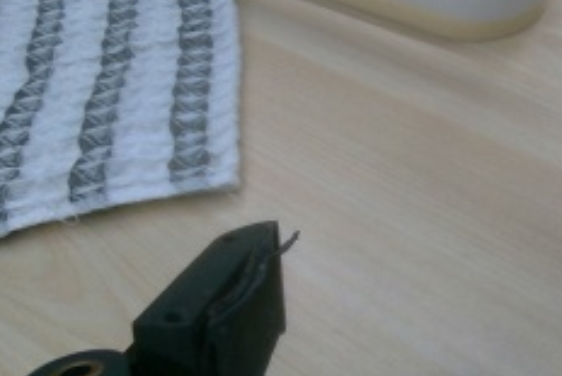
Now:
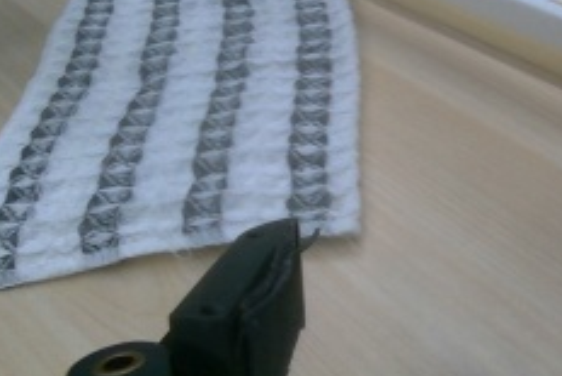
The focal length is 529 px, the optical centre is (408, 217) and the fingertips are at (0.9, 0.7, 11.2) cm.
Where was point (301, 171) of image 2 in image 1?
[183, 136]
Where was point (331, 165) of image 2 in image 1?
[211, 129]
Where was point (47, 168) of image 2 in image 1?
out of view
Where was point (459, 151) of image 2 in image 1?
[333, 106]
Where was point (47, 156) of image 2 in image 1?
out of view
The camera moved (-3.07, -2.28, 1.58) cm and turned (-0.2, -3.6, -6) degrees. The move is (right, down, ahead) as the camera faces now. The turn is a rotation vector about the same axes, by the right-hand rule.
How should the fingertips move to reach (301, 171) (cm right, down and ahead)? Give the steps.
Same point in image 1: (183, 136)
Lens distortion: small
With the camera's turn undone = (183, 136) rotated by (0.2, 3.6, 6) degrees = (231, 115)
Disparity in x = 231 - 301 = -70 px
Pixels from centre = 231 - 408 = -177 px
Depth = (focal length * move right - pixels from centre * move ahead) / disparity = (529 * (-3.07) - (-177) * 1.58) / (-70) = (-1624.03 - (-279.66)) / (-70) = -1344.37 / (-70) = 19.2 cm
Right of the camera = (x - centre x) * depth / focal length = (301 - 408) * 19.2 / 529 = -3.9 cm
Down from the camera = (y - centre y) * depth / focal length = (171 - 217) * 19.2 / 529 = -1.7 cm
Offset = (right, down, depth) - fingertips = (-3.9, -1.7, 19.2) - (0.9, 0.7, 11.2) = (-4.8, -2.4, 8.0) cm
If I closed now, would that point be between the fingertips? no
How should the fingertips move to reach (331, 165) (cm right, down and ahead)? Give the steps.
Same point in image 1: (211, 129)
Lens distortion: small
With the camera's turn undone = (211, 129) rotated by (0.2, 3.6, 6) degrees = (258, 111)
Disparity in x = 258 - 331 = -73 px
Pixels from centre = 258 - 408 = -150 px
Depth = (focal length * move right - pixels from centre * move ahead) / disparity = (529 * (-3.07) - (-150) * 1.58) / (-73) = (-1624.03 - (-237)) / (-73) = -1387.03 / (-73) = 19.0 cm
Right of the camera = (x - centre x) * depth / focal length = (331 - 408) * 19.0 / 529 = -2.8 cm
Down from the camera = (y - centre y) * depth / focal length = (165 - 217) * 19.0 / 529 = -1.9 cm
Offset = (right, down, depth) - fingertips = (-2.8, -1.9, 19.0) - (0.9, 0.7, 11.2) = (-3.7, -2.6, 7.8) cm
If I closed now, would that point be between the fingertips? no
